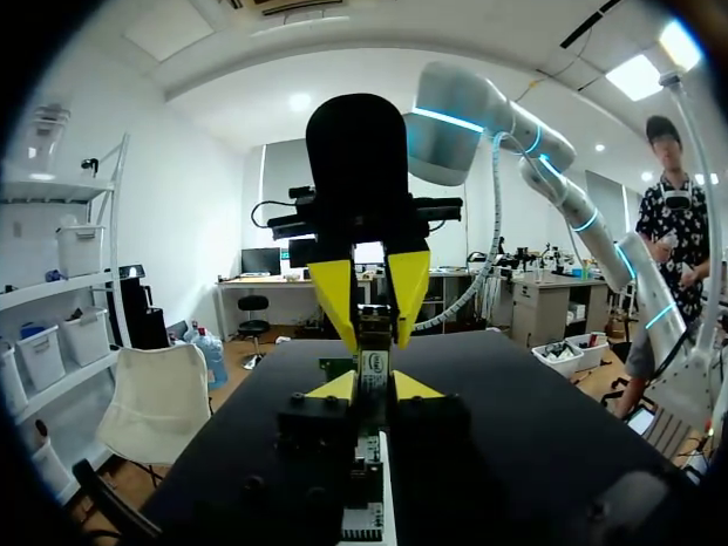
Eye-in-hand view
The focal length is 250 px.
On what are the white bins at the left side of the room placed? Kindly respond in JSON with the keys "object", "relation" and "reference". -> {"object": "white bins", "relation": "on", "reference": "shelves"}
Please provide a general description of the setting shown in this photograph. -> The photograph shows a bright indoor workspace, viewed through a wide-angle lens, with yellow-tipped gripper fingers in the centre above a dark table. A robotic arm with glowing blue bands extends from the right, where a person in a dark patterned shirt is standing. Shelves with white bins line the left wall, and desks with monitors and equipment stand along the back.
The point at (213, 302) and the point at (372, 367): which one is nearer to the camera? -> the point at (372, 367)
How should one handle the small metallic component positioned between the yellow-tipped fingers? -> Grip it gently by its edges.
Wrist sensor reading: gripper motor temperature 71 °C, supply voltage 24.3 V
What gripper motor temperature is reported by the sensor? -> The reported gripper motor temperature is 71 °C.
